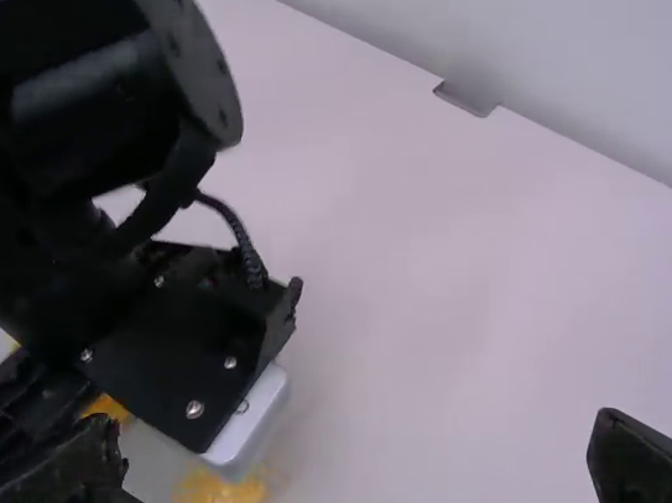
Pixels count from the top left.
the spot at pixel (326, 261) distance from viewpoint: 38.1cm
distance the spot at pixel (326, 452) to the spot at pixel (561, 135): 37.7cm
distance the spot at pixel (282, 126) to the spot at pixel (534, 79): 25.8cm
the spot at pixel (584, 241) range from camera: 39.5cm
camera range to the spot at pixel (561, 135): 47.4cm
